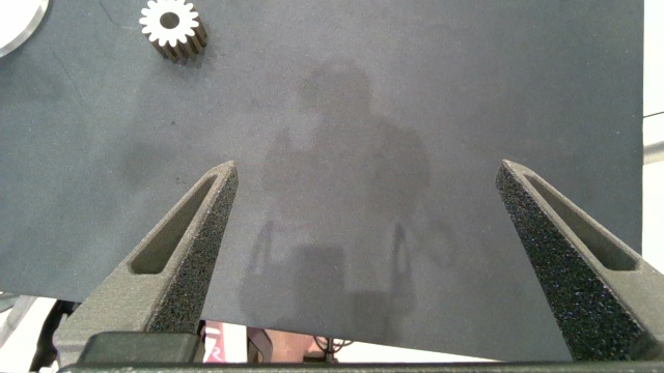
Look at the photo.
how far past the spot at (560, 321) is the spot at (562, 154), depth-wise 0.202 m.
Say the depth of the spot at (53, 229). 0.242 m.
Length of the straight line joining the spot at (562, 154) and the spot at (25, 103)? 0.435 m.
